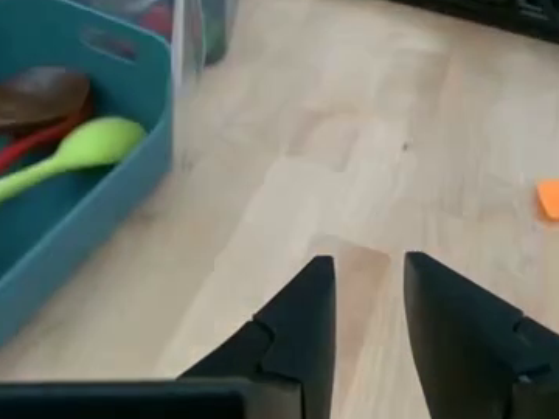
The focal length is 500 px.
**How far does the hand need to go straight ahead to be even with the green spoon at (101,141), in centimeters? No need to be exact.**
Still 20 cm.

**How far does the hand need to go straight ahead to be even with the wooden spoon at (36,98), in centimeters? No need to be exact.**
Still 22 cm.

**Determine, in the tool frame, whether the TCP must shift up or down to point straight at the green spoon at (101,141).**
Move down.

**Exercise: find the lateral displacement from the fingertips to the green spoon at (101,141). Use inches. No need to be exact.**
Probably 6 in to the left.

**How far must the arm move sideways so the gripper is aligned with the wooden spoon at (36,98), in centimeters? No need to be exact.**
Roughly 19 cm to the left.

